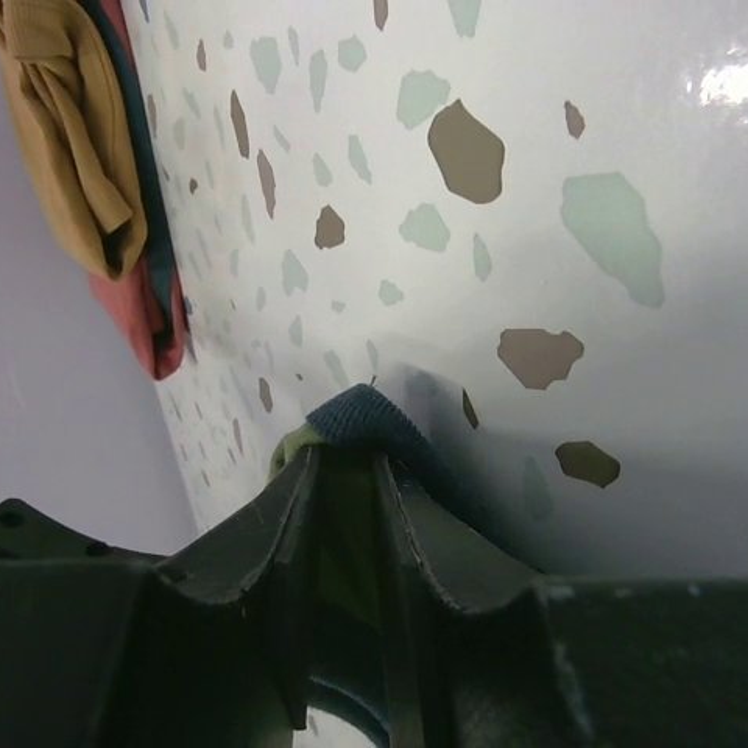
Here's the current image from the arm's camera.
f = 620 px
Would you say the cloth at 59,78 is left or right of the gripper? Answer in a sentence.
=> In the photo, the cloth at 59,78 is found to the left of the gripper.
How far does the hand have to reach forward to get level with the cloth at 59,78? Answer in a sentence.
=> The cloth at 59,78 lies ahead of the gripper tips, along the gripper axis, by 20.7 centimetres.
